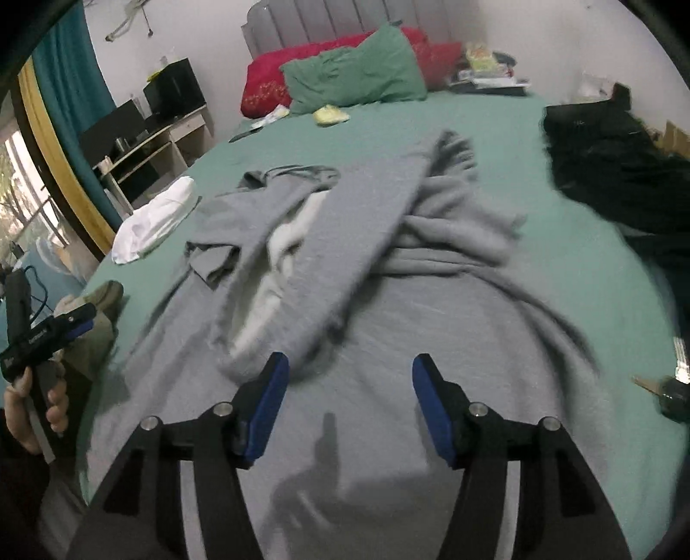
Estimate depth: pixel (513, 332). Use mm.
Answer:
207 mm
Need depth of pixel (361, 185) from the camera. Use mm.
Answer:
331 mm
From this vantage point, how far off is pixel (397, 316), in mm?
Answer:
256 mm
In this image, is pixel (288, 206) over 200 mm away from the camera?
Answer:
yes
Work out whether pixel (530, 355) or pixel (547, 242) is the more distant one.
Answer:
pixel (547, 242)
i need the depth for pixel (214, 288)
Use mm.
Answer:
346 mm
